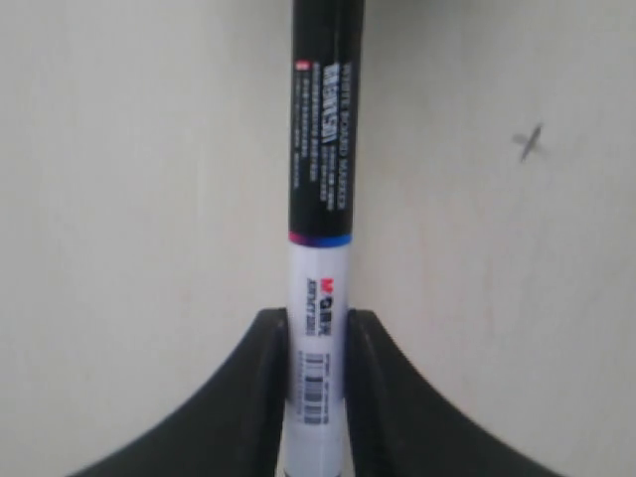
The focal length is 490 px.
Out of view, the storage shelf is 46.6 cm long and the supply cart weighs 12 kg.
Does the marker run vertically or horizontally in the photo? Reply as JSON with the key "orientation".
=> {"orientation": "vertical"}
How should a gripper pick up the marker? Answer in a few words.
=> Gently pinch its barrel from both sides
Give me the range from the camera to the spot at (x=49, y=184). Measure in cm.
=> 19.0
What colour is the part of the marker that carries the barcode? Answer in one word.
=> White
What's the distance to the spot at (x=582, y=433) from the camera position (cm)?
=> 13.8
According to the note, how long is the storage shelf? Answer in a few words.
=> 46.6 cm long
